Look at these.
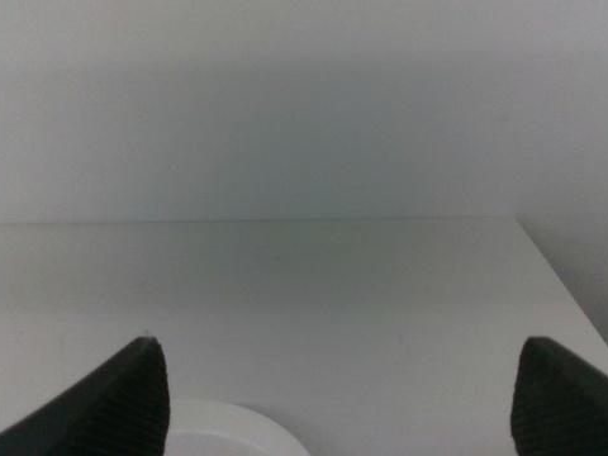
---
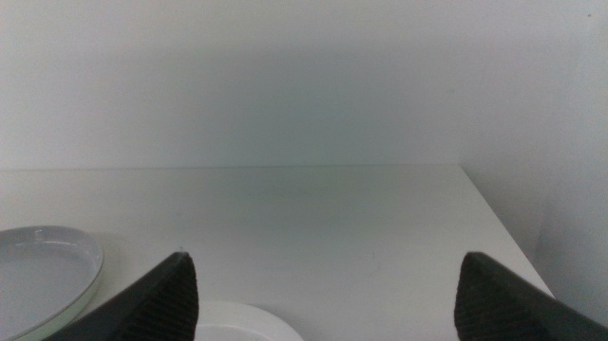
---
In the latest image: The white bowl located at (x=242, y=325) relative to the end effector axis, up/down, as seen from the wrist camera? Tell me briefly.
Target offset 7.0 in down.

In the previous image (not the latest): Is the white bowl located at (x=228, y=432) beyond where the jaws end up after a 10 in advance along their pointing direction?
Nope

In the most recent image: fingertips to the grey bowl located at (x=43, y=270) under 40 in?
Yep

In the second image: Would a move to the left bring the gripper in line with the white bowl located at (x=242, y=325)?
Yep

